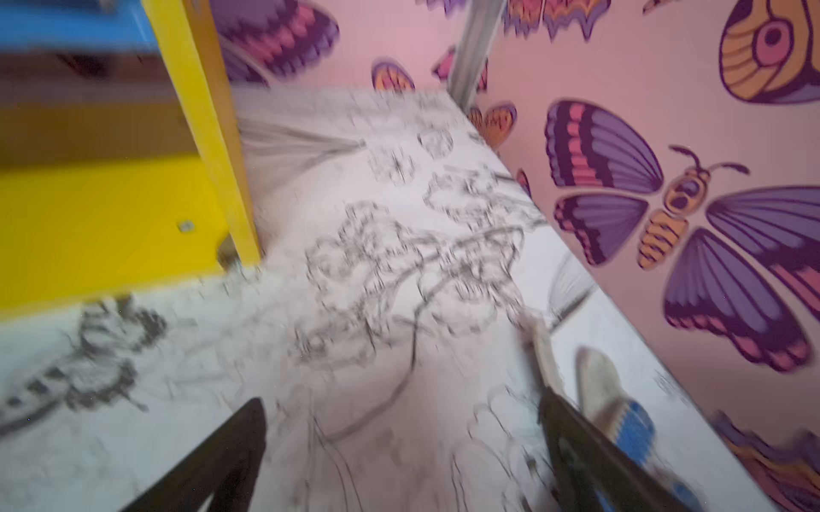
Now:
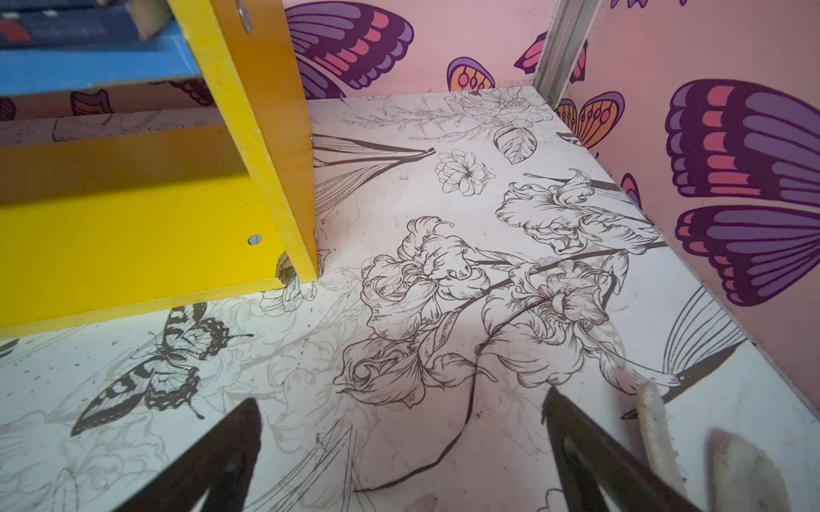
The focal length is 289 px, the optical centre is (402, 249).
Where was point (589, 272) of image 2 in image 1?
[496, 245]
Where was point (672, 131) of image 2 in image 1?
[549, 136]
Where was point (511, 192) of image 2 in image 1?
[434, 182]
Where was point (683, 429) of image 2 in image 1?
[561, 349]
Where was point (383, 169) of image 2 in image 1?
[318, 159]
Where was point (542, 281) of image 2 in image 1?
[463, 254]
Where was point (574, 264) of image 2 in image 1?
[486, 239]
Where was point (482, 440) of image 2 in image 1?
[424, 381]
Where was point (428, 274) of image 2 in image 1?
[369, 253]
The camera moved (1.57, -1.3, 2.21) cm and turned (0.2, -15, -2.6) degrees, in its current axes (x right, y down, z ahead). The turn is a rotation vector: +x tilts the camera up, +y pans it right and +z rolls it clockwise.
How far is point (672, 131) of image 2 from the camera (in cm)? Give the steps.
In image 1: (549, 136)
Lens distortion: small
With the camera's turn undone = (549, 136) rotated by (-0.2, 15, 2.6) degrees = (668, 125)
Disparity in y = 125 - 131 = -6 px, too small to triangulate
Depth: about 27.4 cm
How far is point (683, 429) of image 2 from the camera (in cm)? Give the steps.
In image 1: (561, 349)
Lens distortion: small, but non-square pixels can throw off triangulation
Depth: about 15.3 cm
